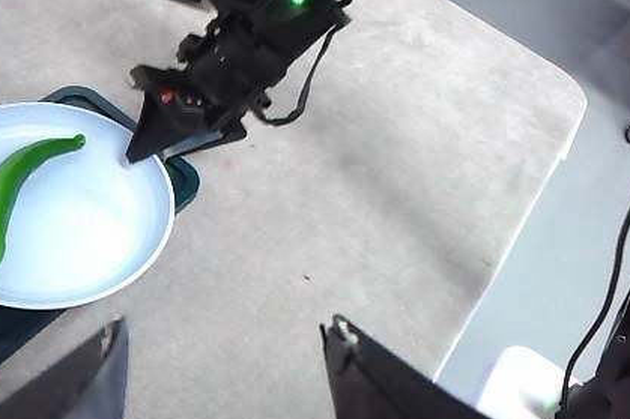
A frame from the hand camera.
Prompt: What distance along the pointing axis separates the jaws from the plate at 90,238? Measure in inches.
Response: Roughly 15.1 inches ahead of the tips.

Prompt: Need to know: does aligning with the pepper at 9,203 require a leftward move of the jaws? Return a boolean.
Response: true

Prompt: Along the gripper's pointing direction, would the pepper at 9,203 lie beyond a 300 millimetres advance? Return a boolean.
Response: true

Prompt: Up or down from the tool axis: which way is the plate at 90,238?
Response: Go down.

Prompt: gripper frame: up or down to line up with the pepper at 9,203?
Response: It's down.

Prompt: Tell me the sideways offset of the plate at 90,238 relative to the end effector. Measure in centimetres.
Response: It comes to 11.0 centimetres to the left.

